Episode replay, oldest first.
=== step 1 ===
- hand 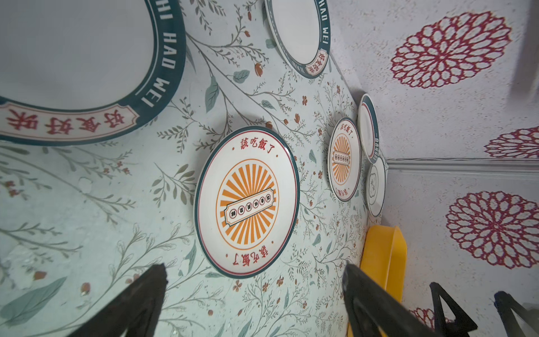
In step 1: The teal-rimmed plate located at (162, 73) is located 17.0 centimetres from the end effector's fingertips.
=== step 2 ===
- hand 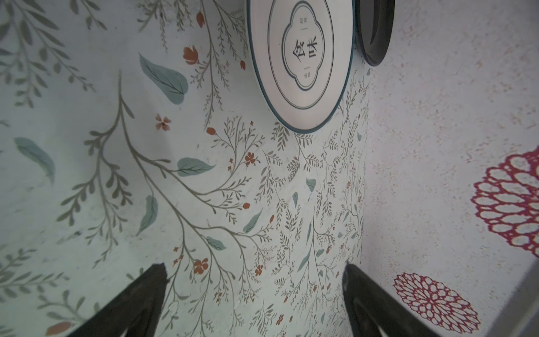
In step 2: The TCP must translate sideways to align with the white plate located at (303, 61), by 6.0 centimetres right.
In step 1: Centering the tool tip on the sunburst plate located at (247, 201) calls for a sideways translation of 0.6 centimetres left.
